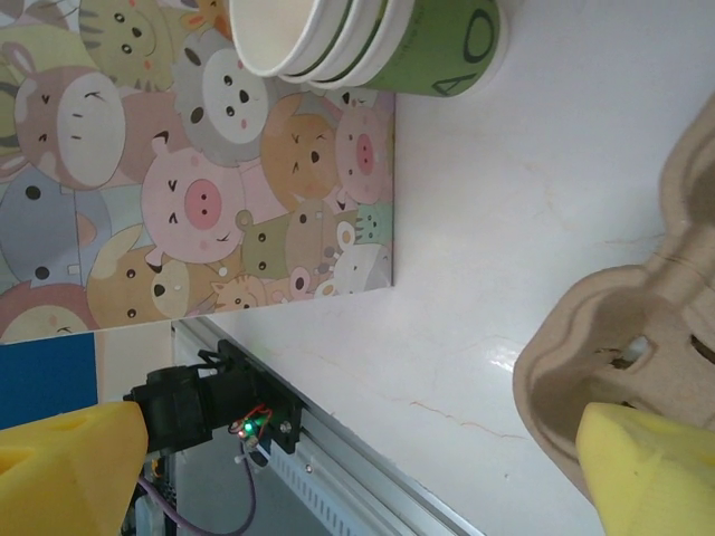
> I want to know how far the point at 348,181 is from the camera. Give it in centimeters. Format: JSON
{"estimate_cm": 30.3}
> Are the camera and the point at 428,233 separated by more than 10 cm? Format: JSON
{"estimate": true}
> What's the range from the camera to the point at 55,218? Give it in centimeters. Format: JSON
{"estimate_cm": 19.7}
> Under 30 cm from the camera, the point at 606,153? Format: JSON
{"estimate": true}
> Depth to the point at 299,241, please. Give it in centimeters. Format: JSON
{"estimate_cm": 28.5}
